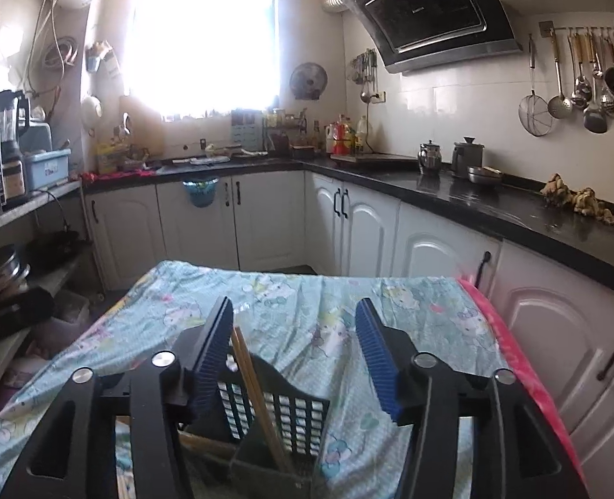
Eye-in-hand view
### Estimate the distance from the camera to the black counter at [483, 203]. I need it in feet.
2.0

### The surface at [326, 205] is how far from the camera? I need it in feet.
4.6

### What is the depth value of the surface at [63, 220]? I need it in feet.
3.6

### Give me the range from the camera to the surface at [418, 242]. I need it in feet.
2.7

